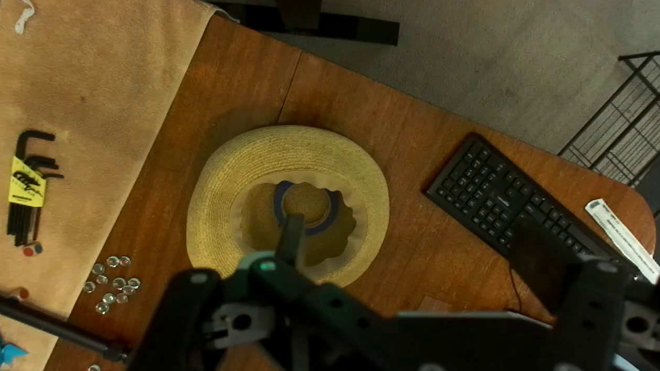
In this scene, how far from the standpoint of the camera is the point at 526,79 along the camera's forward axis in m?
1.398

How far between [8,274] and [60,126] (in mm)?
285

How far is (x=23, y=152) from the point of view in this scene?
24.49 inches

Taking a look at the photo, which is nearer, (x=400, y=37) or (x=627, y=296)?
(x=627, y=296)

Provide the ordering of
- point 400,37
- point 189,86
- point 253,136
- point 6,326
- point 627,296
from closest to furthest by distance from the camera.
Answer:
point 627,296, point 253,136, point 189,86, point 6,326, point 400,37

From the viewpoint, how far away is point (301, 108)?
63.5 centimetres

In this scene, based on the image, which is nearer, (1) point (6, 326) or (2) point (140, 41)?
(2) point (140, 41)

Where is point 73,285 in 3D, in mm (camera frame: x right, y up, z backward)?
(-454, -177, -684)

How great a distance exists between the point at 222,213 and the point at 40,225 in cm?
34.1

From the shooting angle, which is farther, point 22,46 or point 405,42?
point 405,42

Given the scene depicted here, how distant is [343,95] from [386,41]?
2.499ft

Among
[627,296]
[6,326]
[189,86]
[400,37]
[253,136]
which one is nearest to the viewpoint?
[627,296]

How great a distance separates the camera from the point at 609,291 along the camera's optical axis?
0.098 metres

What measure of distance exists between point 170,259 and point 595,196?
2.550 feet

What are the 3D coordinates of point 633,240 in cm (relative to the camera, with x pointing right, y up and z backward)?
(57.1, -10.4, -71.7)

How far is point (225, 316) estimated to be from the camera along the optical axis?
0.111 metres

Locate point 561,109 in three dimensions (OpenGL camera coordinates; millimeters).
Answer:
(865, 284, -1430)

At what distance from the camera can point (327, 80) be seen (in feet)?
2.058

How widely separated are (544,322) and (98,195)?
2.799 feet

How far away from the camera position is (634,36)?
1.377 m

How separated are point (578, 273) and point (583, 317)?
0.033 meters

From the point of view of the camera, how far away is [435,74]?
137.8 centimetres

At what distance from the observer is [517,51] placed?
1.372m
